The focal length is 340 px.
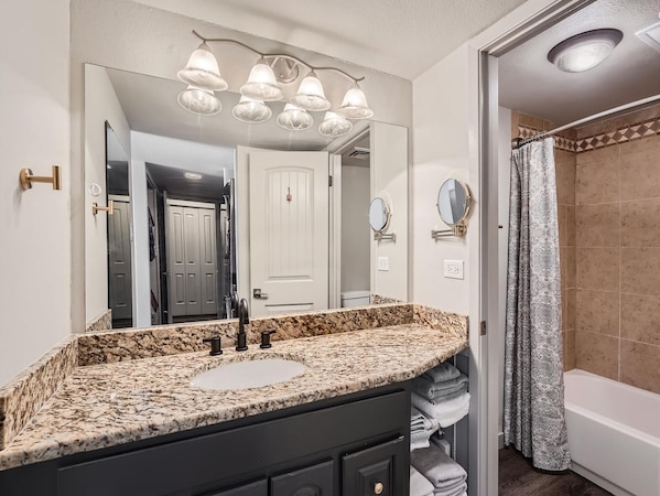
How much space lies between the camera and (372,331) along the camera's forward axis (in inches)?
66.9

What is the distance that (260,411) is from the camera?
0.90 meters

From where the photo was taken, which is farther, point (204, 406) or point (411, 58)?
point (411, 58)

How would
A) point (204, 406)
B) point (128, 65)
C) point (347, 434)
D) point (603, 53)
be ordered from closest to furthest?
point (204, 406) → point (347, 434) → point (128, 65) → point (603, 53)

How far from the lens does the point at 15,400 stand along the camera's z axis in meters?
0.74

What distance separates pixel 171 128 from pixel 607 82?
7.95ft

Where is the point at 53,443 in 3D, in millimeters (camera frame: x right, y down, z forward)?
(-581, 411, 718)

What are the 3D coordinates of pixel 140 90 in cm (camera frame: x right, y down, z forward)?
(-75, -62, 135)

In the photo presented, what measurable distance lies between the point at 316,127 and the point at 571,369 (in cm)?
273

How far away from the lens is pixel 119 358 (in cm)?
125

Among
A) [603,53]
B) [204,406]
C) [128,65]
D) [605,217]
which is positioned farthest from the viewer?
[605,217]

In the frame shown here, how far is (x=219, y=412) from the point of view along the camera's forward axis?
0.85 metres

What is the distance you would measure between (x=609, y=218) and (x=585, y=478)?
1.77 metres

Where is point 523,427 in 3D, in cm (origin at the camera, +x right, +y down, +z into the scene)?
(124, 114, 211)

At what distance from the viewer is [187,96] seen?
1.42 m

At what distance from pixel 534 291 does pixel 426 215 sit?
94 centimetres

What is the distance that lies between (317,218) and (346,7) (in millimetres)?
894

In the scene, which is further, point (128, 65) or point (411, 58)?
point (411, 58)

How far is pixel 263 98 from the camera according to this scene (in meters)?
1.52

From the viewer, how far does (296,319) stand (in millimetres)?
1571

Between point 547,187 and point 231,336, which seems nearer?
point 231,336

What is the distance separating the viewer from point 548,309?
2.02m

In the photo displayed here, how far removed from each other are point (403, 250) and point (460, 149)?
0.60m
